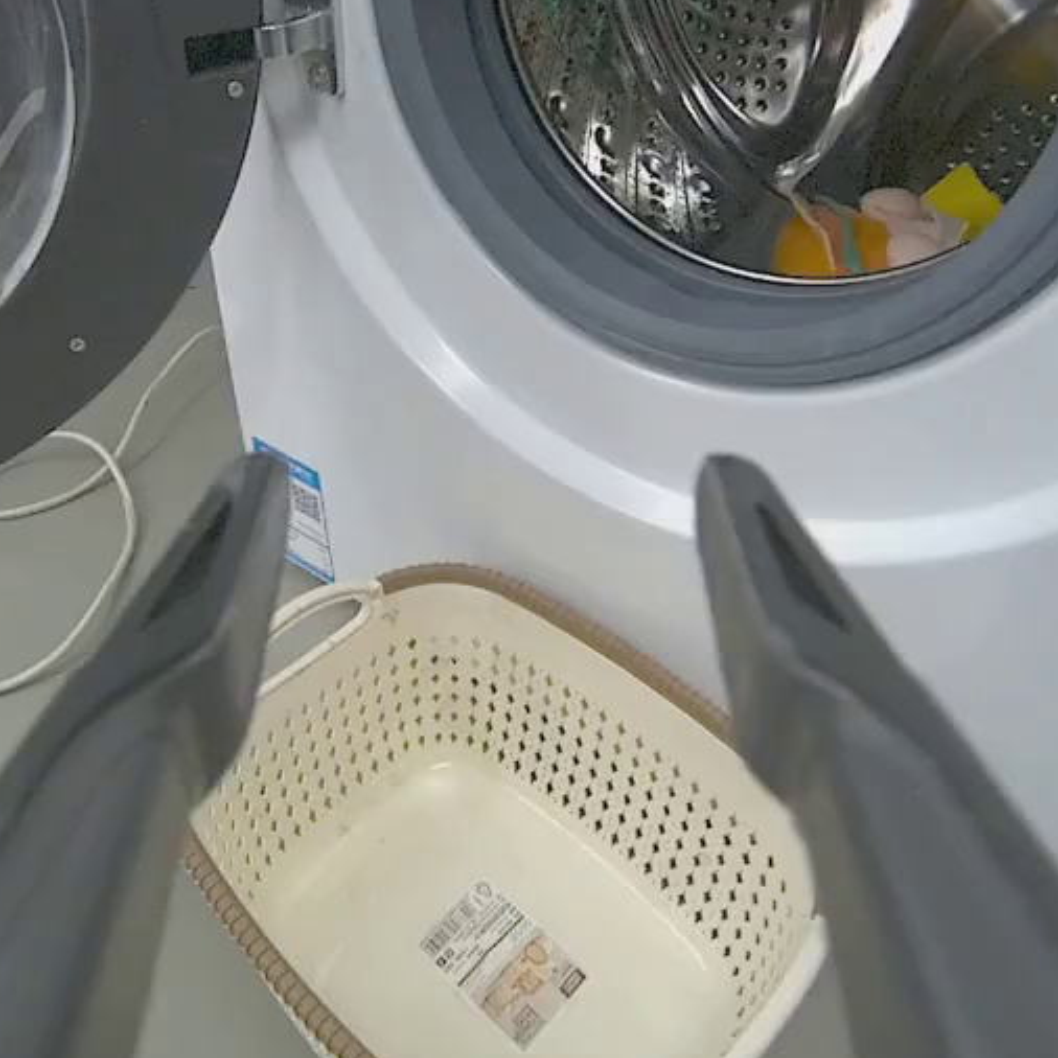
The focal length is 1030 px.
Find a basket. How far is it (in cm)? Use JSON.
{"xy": [500, 866], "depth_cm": 62.0}
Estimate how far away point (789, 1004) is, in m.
0.39
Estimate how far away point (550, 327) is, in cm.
52.8
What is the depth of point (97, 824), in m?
0.07
